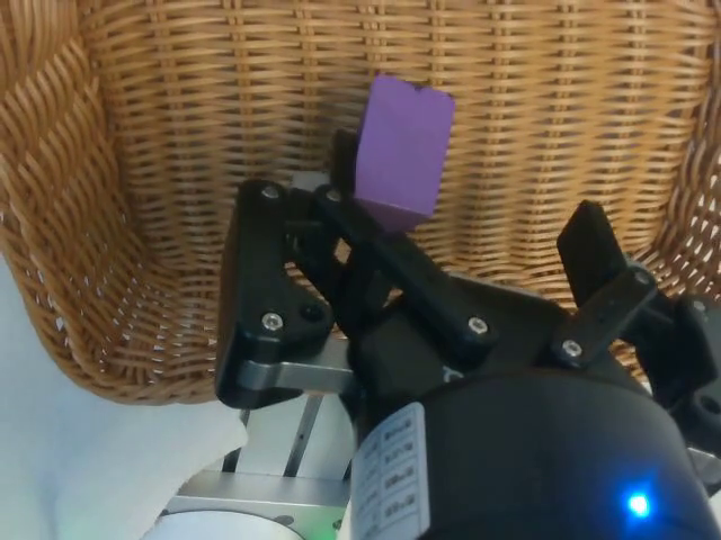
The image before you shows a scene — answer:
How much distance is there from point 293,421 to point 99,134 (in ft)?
0.720

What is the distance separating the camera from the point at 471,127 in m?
0.284

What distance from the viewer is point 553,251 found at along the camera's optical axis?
0.330m

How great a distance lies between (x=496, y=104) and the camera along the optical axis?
11.01 inches

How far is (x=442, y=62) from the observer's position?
0.267 meters

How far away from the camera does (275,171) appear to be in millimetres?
290

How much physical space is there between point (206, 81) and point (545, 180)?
0.492ft

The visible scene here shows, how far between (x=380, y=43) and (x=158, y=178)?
0.107 metres

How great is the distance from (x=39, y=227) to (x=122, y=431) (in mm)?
193

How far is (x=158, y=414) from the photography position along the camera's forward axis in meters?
0.397

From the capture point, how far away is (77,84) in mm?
250

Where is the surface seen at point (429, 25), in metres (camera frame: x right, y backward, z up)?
(0.025, -0.258, 0.096)

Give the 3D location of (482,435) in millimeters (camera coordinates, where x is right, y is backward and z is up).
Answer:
(19, -111, -25)

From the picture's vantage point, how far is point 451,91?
0.273m

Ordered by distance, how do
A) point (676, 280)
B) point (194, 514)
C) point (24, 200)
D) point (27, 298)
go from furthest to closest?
point (194, 514)
point (676, 280)
point (27, 298)
point (24, 200)

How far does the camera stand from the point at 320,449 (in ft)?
1.450

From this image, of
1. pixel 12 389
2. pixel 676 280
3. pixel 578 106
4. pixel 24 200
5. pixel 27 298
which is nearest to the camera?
pixel 24 200

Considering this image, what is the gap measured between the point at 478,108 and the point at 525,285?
0.095 meters

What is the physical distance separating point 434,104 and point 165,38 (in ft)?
0.362

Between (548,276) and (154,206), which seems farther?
(548,276)

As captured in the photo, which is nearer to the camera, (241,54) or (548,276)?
(241,54)

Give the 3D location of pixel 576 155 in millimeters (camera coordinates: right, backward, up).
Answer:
(92, -298, 55)

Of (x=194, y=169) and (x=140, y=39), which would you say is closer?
(x=140, y=39)
